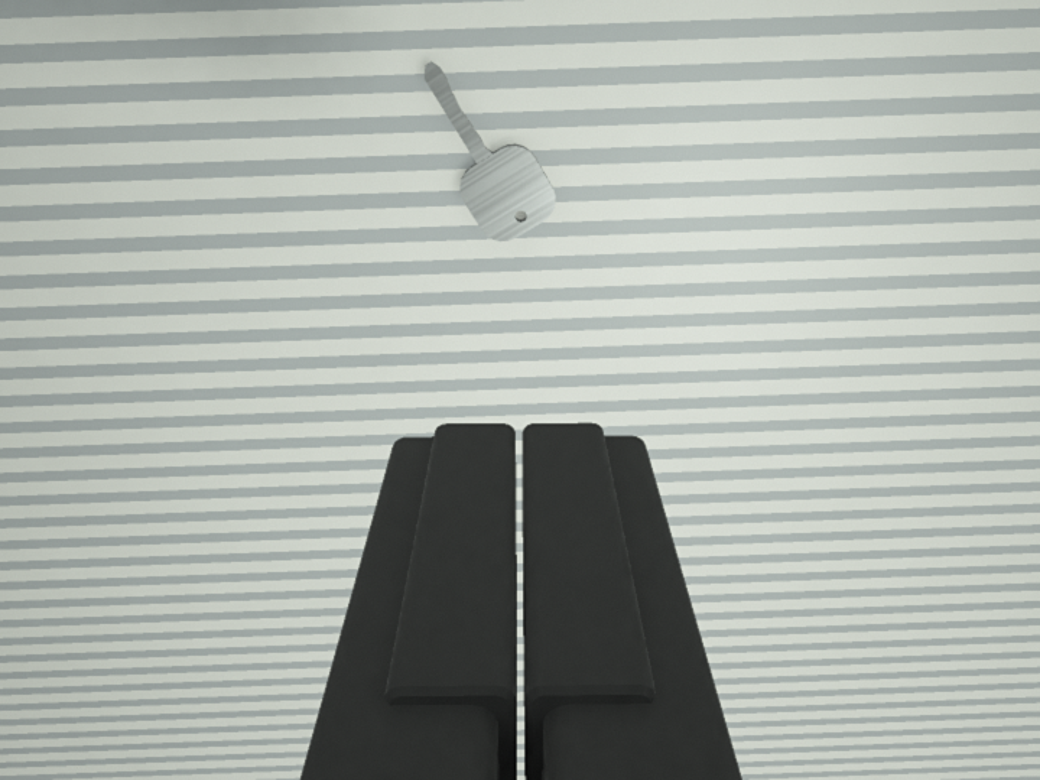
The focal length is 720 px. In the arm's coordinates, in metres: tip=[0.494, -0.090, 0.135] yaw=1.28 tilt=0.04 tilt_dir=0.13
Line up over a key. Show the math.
Key: pixel (496, 174)
Where the gripper would land: (510, 181)
Offset right in the image ~ -0.004 m
Offset up in the image ~ 0.003 m
Image right, in the arm's axes = (cos(yaw), sin(yaw)) = (cos(1.28), sin(1.28)) = (0.287, 0.958)
Image up, in the arm's axes = (-sin(yaw), cos(yaw)) = (-0.958, 0.287)
Move = offset right * image right + offset up * image up = -0.004 * (0.287, 0.958) + 0.003 * (-0.958, 0.287) = (-0.004, -0.003) m
Target = tip + move = (0.494, -0.090) + (-0.004, -0.003) = (0.490, -0.093) m
Length of the move = sqrt((-0.004)**2 + (-0.003)**2) = 0.005 m
Lined up before moving (within 0.02 m)? 0.005 < 0.02, so yes
